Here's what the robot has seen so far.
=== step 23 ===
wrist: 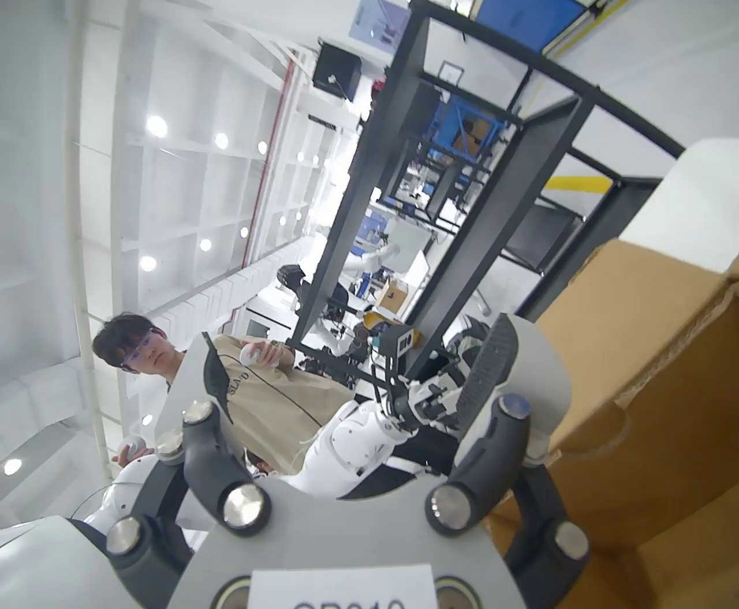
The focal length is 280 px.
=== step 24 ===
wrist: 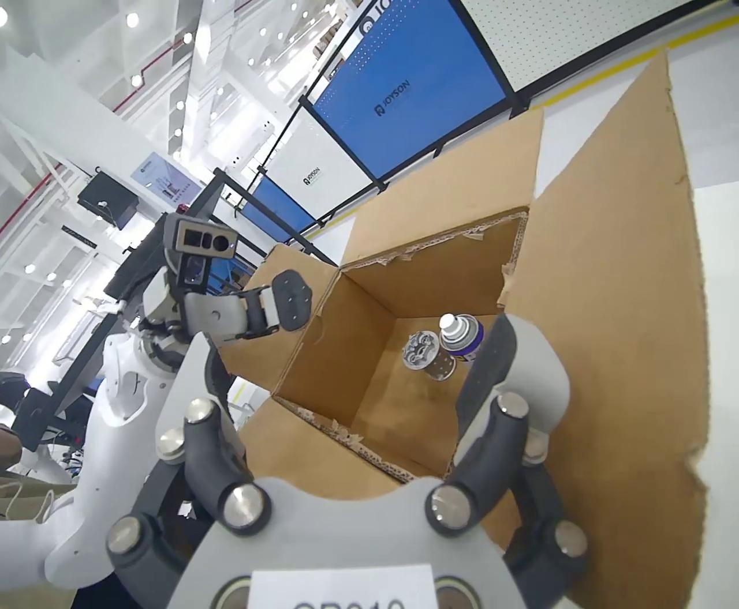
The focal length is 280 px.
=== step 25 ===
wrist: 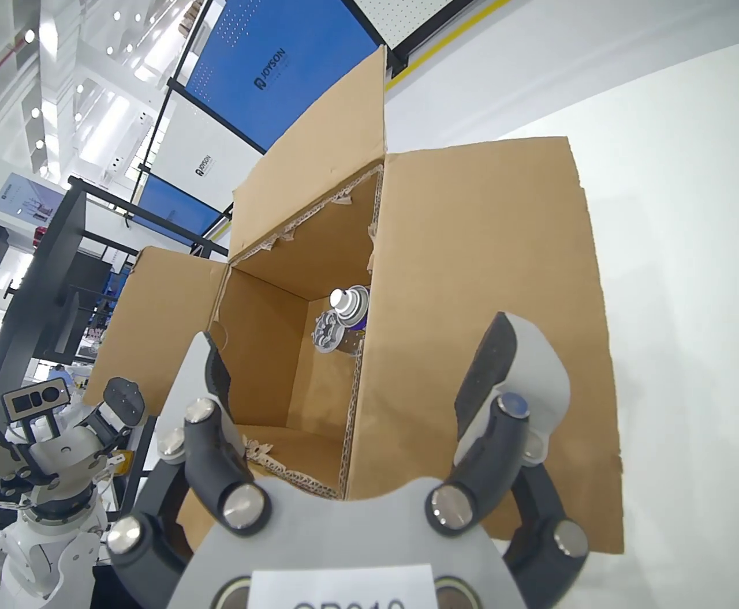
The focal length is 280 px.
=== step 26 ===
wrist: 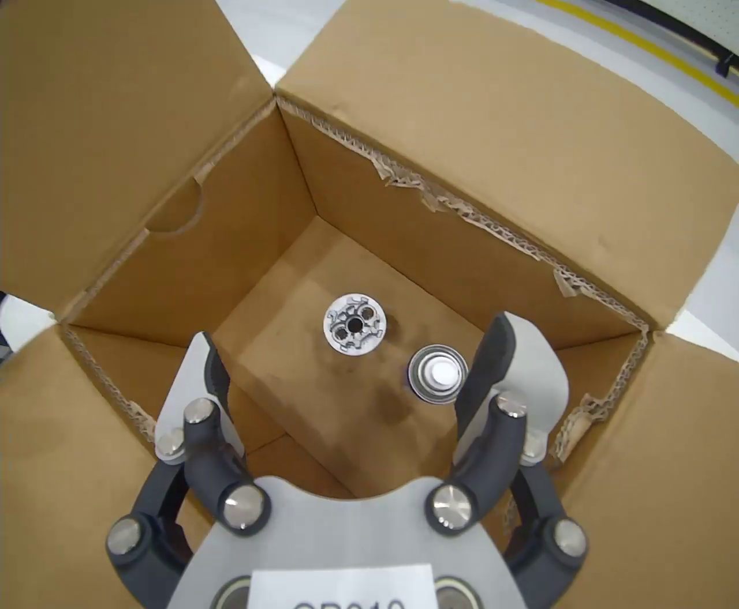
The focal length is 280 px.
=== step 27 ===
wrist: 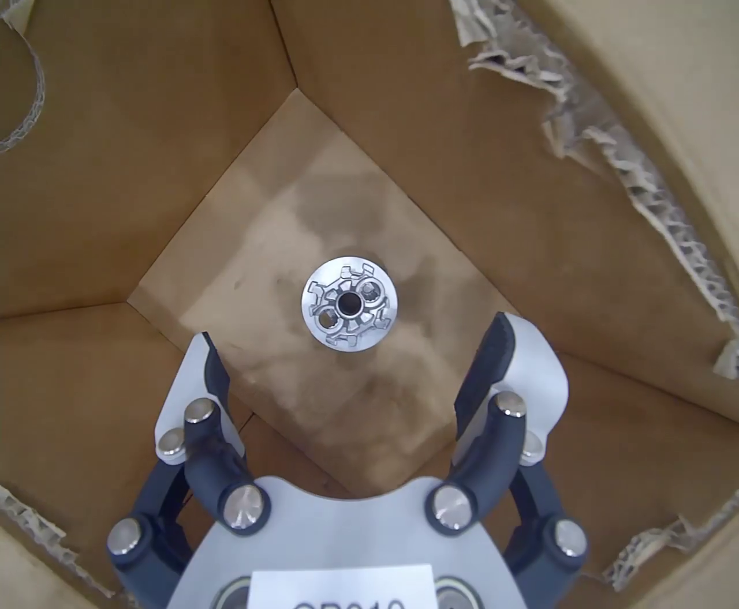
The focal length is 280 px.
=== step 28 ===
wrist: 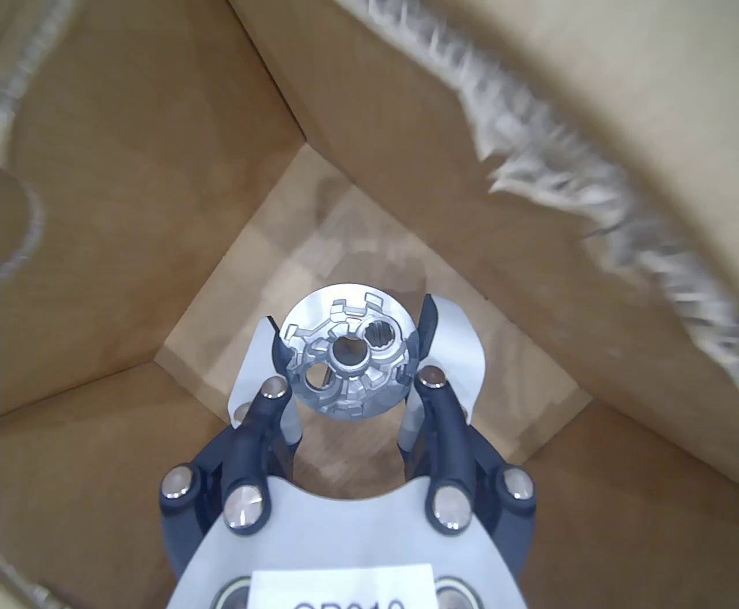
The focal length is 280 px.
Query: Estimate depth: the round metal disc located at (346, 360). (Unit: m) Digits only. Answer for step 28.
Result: 0.10
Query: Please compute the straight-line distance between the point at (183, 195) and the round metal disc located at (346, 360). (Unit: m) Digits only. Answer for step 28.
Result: 0.12
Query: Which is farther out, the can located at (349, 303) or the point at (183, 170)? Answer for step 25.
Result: point at (183, 170)
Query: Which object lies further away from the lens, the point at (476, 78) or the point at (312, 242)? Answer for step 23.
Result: point at (312, 242)
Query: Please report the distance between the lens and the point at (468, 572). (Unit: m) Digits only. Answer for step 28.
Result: 0.05
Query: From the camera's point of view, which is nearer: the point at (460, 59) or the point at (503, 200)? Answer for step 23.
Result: point at (503, 200)
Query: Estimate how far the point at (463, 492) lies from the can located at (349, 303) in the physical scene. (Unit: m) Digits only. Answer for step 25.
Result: 0.21
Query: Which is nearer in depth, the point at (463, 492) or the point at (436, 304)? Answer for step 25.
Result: point at (463, 492)
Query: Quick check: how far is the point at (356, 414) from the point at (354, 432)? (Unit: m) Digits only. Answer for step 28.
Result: 0.13
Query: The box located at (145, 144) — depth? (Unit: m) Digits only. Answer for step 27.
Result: 0.14
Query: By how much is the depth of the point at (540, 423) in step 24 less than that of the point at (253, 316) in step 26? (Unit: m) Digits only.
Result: 0.25
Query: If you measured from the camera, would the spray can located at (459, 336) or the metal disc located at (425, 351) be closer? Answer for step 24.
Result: spray can
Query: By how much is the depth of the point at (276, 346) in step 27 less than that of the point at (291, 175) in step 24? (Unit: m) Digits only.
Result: 3.33
